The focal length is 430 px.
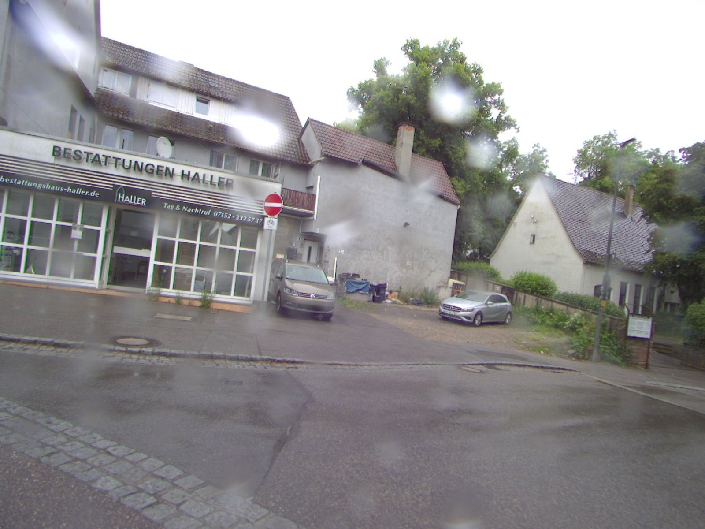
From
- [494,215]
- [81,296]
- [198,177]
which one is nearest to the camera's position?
[81,296]

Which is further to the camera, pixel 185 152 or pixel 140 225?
pixel 185 152

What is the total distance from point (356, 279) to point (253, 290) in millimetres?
10175

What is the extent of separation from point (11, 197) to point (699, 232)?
31.3m

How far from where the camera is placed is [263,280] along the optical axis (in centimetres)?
1291

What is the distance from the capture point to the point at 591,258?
27.4 metres

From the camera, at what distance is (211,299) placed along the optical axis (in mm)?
12026

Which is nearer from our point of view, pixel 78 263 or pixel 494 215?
pixel 78 263

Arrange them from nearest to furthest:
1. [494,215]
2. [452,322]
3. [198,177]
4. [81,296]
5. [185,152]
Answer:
[81,296] → [198,177] → [452,322] → [185,152] → [494,215]

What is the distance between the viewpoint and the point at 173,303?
11.7m

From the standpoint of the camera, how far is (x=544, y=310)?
804 inches

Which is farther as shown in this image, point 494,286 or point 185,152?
point 494,286

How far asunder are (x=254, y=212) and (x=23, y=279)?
591cm

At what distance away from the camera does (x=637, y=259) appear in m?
30.0

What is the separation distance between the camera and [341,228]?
24176 millimetres

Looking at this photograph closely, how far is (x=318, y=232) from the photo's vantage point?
77.7 ft

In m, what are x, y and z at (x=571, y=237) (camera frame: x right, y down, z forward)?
(14.50, -1.68, 28.20)

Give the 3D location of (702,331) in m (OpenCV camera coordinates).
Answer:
(15.95, 2.92, 19.06)

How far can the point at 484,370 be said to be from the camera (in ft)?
33.9

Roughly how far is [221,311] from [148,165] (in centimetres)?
427

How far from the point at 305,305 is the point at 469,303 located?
8029 mm

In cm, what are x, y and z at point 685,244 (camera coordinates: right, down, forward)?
(2038, -120, 2571)

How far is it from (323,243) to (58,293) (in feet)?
49.9
